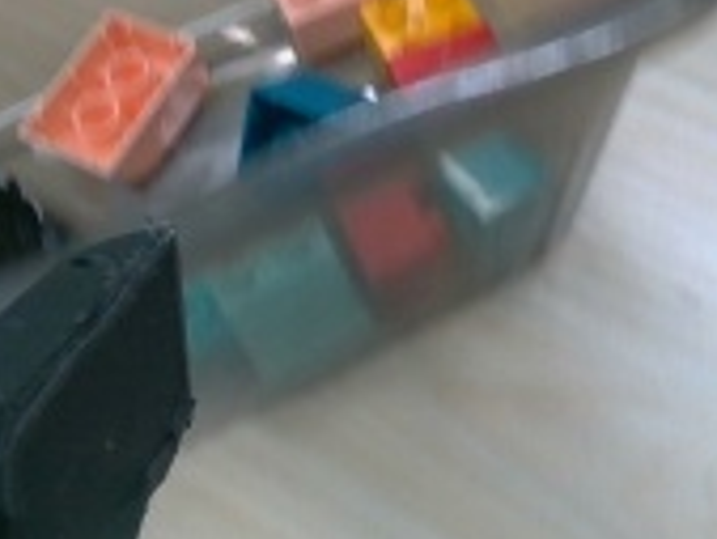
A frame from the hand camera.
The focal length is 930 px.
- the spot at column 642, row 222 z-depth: 263 mm
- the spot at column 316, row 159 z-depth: 135 mm
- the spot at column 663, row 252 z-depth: 258 mm
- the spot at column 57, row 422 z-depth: 73 mm
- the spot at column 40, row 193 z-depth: 291 mm
